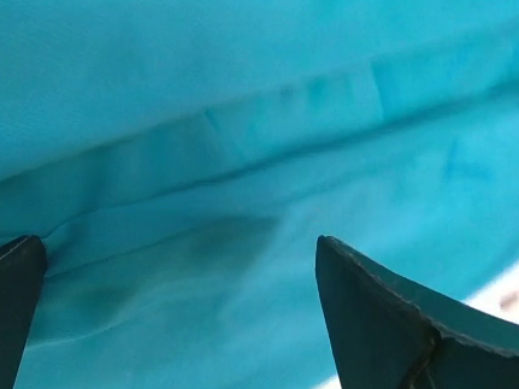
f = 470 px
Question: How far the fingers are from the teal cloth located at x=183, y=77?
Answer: Roughly 2.1 in.

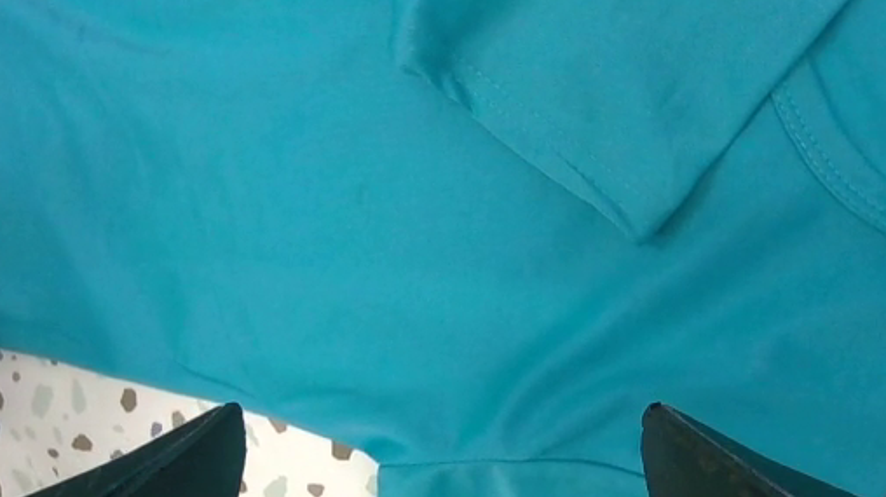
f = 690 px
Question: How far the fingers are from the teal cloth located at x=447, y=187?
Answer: Roughly 5.8 in.

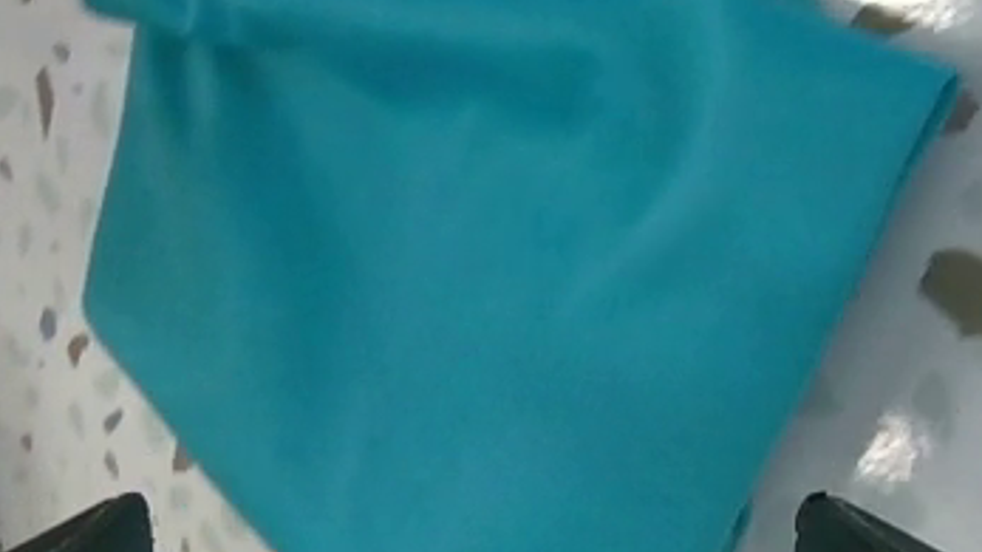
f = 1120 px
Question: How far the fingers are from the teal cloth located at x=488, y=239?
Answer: Roughly 4.9 in.

